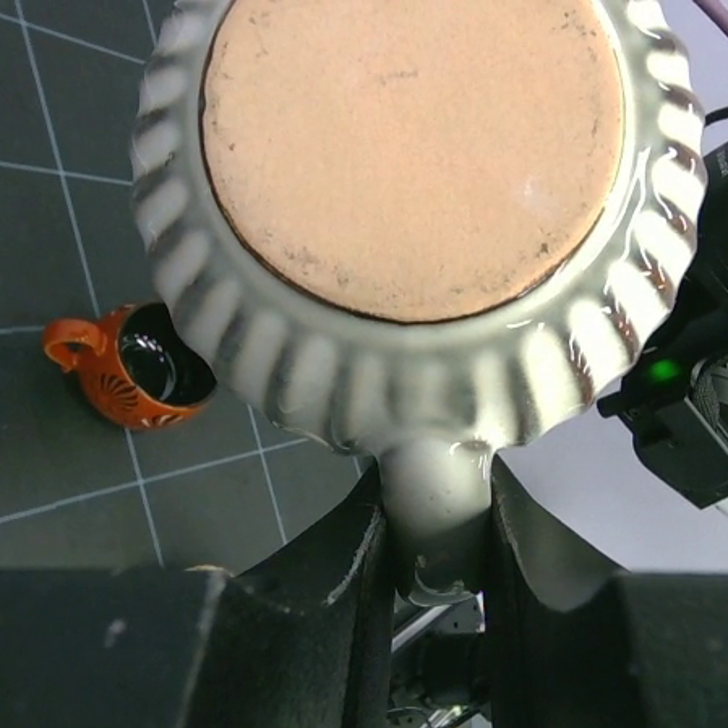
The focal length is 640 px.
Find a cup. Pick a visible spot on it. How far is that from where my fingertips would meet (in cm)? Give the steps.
Where the fingertips would meet: at (438, 470), depth ≈ 14.9 cm
Cup: at (128, 380), depth ≈ 37.0 cm
Ahead = object depth - fingertip depth = 37.0 - 14.9 = 22.1 cm
Right of the fingertips ≈ -18.6 cm
Down from the fingertips ≈ -2.6 cm
Straight-line distance = √(ahead² + right² + down²) = √(22.1² + (-18.6)² + (-2.6)²) = 29.0 cm
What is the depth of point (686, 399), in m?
0.258
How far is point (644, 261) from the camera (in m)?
0.098
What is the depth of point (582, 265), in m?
0.093
